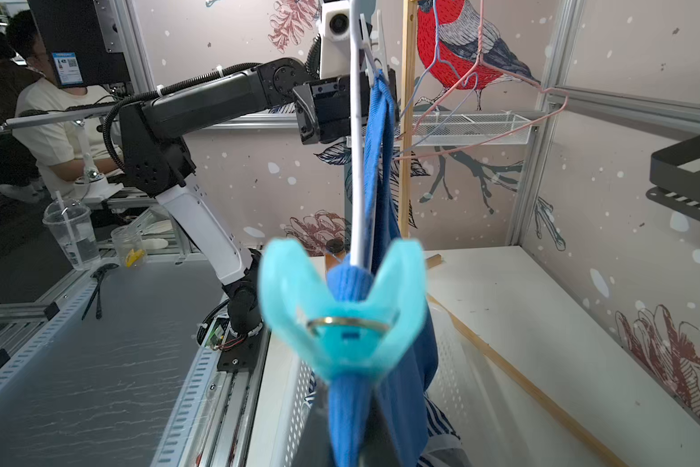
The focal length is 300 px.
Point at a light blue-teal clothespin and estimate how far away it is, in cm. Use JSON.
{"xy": [299, 303], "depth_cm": 6.1}
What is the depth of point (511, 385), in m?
0.537
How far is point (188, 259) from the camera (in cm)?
88.0
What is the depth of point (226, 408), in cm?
51.6
